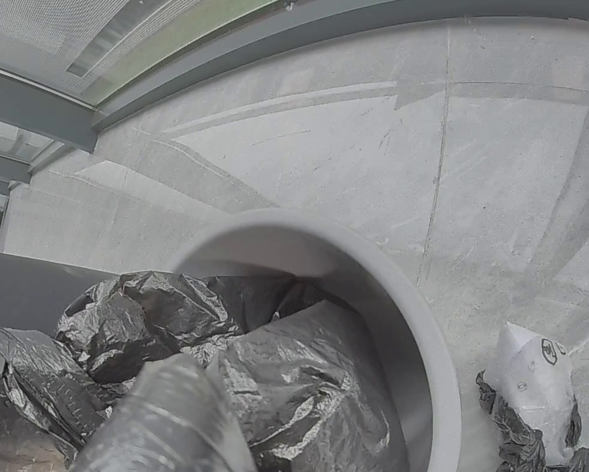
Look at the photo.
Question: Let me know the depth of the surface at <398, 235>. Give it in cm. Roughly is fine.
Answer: It's roughly 37 centimeters from the lens.

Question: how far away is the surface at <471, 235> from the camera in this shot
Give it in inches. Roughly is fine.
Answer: I'd estimate 13 inches.

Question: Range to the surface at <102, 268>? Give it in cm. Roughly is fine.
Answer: It's about 76 centimeters away.

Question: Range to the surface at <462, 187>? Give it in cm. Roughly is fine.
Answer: 34 centimeters, roughly.

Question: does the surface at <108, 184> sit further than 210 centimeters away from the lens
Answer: no

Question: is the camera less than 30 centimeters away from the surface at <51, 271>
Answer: no

